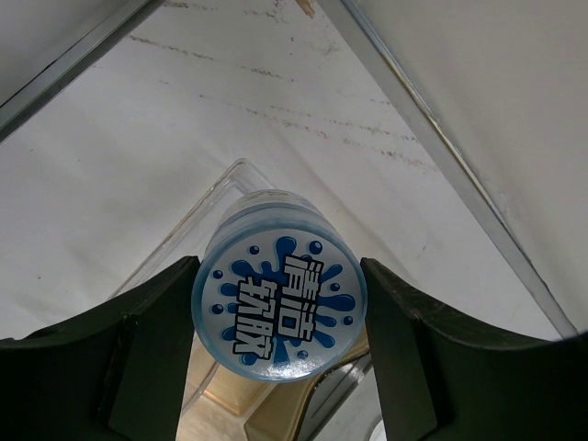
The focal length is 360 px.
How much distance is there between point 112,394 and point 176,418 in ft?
0.157

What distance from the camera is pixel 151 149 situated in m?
0.256

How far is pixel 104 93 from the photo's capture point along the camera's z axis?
0.795ft

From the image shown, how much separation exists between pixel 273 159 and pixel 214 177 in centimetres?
4.8

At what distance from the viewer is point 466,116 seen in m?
0.310

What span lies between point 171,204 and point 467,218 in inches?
10.87

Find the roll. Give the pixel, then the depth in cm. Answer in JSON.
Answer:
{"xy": [278, 308], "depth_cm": 12.5}

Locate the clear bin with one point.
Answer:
(231, 181)

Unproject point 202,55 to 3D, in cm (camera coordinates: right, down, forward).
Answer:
(-6.8, -12.3, 25.9)

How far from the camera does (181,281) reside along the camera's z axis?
117mm

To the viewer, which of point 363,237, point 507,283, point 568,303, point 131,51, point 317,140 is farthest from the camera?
point 568,303

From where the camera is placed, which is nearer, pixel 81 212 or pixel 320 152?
pixel 81 212

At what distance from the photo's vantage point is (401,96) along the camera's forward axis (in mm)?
322

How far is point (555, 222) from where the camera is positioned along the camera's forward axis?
326 millimetres

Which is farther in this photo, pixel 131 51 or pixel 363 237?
pixel 363 237

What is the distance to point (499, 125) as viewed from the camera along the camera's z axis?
28.9 centimetres

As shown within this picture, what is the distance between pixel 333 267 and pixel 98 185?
19.9 centimetres

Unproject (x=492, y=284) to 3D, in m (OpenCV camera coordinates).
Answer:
(0.207, 0.062, 0.376)

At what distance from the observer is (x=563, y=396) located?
4.2 centimetres
